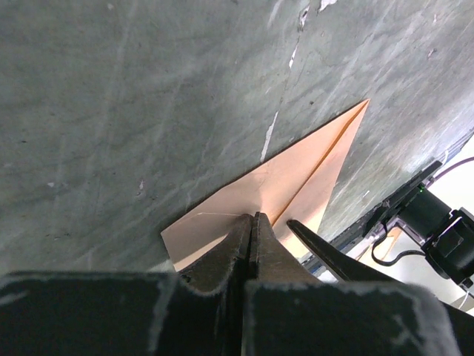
Centering the tool tip on the envelope at column 279, row 179 calls for a sideways translation of 12 millimetres to the right.
The along-axis distance from the fingertips to the envelope at column 279, row 179 works out to 12 millimetres.
